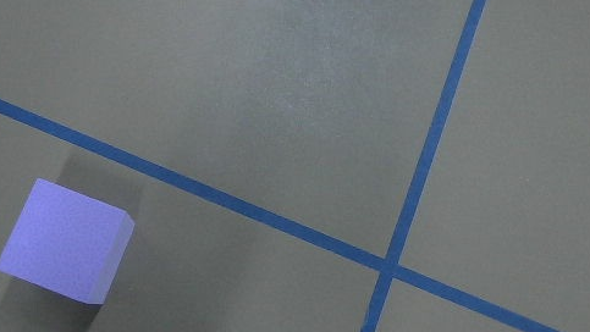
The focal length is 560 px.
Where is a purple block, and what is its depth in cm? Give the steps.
Pixel: (64, 242)
Edges: (48, 289), (85, 195)
Size in pixels = √((85 - 48)² + (289 - 195)²) = 101 px
Physical size ≈ 6.1 cm
Distance = focal length · physical size / size in pixels = 560 · 6.1 / 101 = 33.8 cm
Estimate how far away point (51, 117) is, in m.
0.426
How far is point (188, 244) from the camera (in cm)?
40.7
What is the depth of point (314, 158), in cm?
42.7
